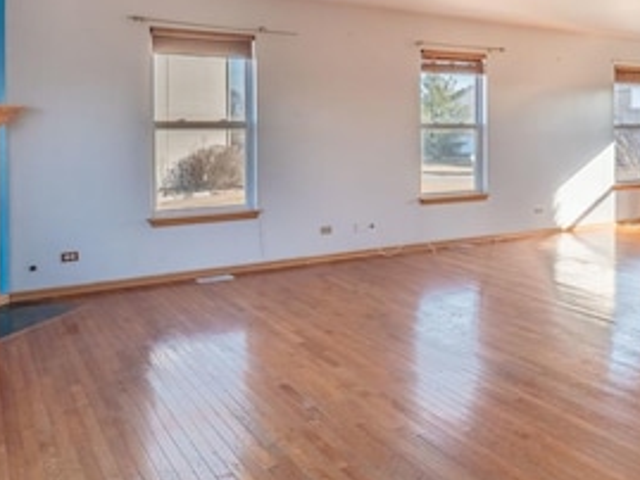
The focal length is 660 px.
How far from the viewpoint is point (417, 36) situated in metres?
6.58

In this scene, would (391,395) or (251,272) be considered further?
(251,272)

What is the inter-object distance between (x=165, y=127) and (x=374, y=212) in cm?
223

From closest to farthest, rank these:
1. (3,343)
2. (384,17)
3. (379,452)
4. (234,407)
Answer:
(379,452) < (234,407) < (3,343) < (384,17)

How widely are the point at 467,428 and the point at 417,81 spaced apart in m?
4.45

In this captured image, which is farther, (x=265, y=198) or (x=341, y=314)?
(x=265, y=198)

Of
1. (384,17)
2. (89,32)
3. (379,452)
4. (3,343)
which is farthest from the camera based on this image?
(384,17)

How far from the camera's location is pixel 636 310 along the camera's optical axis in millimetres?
4627

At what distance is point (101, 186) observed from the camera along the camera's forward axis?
5407 millimetres

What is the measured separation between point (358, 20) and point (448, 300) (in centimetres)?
292

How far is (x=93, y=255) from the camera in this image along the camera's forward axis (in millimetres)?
5474

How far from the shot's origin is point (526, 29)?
24.0 ft

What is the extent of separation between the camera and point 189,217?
576cm

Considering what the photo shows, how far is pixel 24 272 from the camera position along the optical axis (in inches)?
208

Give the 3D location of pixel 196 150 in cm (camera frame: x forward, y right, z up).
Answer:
(579, -104, 80)

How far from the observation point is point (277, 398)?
3.37 meters

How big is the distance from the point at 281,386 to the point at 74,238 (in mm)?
2634

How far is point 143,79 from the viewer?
5408 mm

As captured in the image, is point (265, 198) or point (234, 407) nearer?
point (234, 407)

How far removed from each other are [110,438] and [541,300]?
3.20 metres

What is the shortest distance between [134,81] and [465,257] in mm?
3510

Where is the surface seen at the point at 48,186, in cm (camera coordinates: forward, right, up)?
(524, -202, 44)

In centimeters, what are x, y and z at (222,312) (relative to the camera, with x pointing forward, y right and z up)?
(490, -66, -47)
